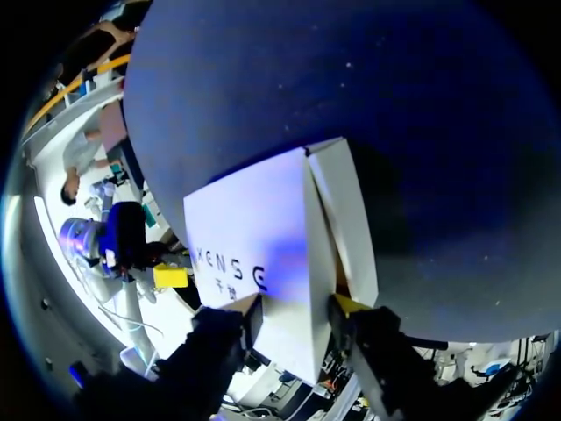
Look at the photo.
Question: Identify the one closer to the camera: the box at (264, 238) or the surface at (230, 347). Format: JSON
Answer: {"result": "surface at (230, 347)"}

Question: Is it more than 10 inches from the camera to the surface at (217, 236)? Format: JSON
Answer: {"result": false}

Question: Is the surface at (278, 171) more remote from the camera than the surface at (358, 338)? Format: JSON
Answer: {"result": true}

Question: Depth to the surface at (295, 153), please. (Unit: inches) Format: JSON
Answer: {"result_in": 3.1}

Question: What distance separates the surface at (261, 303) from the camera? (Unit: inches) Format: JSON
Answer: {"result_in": 4.4}

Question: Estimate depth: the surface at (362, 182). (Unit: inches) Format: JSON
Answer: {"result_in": 4.2}

